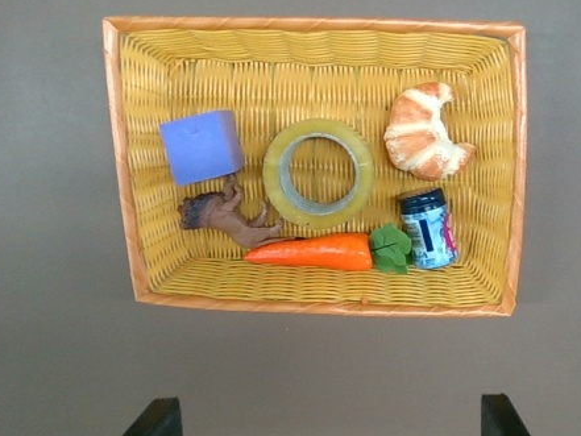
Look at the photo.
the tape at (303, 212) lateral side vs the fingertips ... Left
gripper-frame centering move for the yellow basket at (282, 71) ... Left by 7 centimetres and up by 17 centimetres
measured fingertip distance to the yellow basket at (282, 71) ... 43 centimetres
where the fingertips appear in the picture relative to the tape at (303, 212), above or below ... Below
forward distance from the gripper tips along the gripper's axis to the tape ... 37 centimetres
